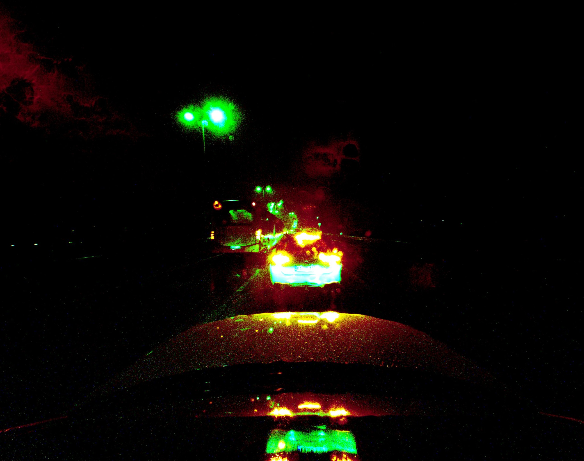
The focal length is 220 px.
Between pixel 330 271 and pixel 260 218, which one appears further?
pixel 260 218

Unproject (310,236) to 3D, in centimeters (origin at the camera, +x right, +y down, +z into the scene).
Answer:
(35, 18, 522)

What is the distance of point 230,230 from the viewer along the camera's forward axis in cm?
1094

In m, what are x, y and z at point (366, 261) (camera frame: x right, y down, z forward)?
(3.25, 1.49, 10.06)

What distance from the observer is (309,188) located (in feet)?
16.0

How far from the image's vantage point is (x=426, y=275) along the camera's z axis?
23.1 feet

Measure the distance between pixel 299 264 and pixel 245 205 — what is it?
274 inches

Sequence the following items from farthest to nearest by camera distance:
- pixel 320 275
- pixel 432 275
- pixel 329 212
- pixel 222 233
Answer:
1. pixel 329 212
2. pixel 222 233
3. pixel 432 275
4. pixel 320 275

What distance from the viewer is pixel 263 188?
4559 centimetres

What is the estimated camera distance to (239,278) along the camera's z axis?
1084 cm

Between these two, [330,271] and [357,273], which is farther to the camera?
[357,273]

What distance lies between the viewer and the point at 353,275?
285 inches

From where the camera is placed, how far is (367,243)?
20721mm

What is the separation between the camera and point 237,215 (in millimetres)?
10911

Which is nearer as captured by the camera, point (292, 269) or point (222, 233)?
point (292, 269)

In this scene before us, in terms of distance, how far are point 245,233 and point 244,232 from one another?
0.29 ft

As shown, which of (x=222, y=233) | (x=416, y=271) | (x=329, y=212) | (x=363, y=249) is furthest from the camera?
(x=329, y=212)

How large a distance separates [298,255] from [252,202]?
6835 millimetres

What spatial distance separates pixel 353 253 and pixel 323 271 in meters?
9.75

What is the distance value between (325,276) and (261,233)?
697 centimetres

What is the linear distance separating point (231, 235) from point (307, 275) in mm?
7130

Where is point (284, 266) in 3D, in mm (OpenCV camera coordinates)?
(-250, 822, 4833)

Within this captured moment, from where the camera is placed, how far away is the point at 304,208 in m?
4.89
